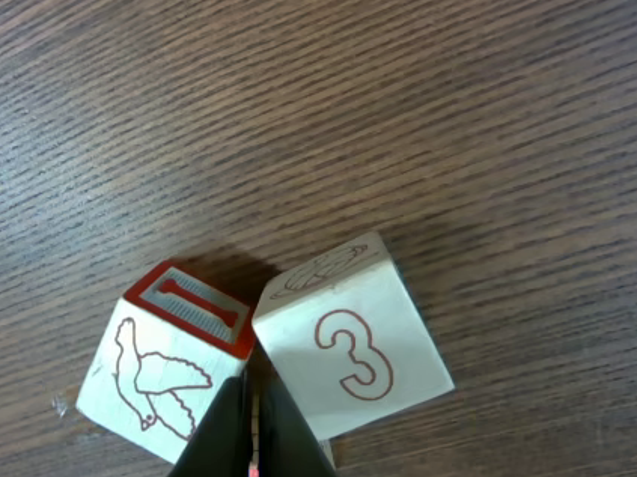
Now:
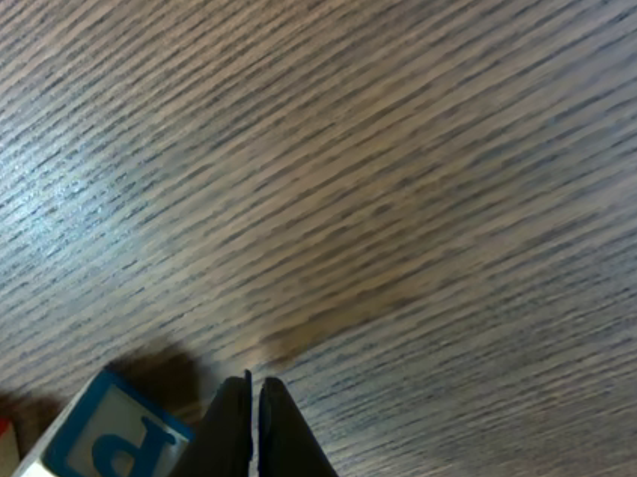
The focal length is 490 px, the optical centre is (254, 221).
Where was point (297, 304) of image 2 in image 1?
[556, 217]
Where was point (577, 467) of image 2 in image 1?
out of view
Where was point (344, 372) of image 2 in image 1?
[579, 288]
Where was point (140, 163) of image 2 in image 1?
[457, 65]
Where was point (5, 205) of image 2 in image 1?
[318, 82]
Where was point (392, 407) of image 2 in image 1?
[614, 329]
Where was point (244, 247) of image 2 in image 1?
[525, 156]
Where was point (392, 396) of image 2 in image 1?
[617, 319]
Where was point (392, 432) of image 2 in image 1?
[606, 355]
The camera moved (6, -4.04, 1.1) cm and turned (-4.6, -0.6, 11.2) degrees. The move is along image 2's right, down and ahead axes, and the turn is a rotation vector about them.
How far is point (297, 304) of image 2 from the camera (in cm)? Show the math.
In image 1: (556, 217)
Lens distortion: small
With the camera's turn undone = (556, 217) rotated by (4.6, 0.6, -11.2) degrees = (555, 118)
Shift in x = 555 - 297 = 258 px
Pixels from centre = 555 - 254 = 301 px
Depth = (focal length * move right - pixels from centre * move ahead) / shift = (490 * 6 - 301 * 1.1) / 258 = (2940 - 331.1) / 258 = 2608.9 / 258 = 10.1 cm
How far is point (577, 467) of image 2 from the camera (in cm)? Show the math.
In image 1: out of view, so can't triangulate
Depth by eye ≈ 10.4 cm
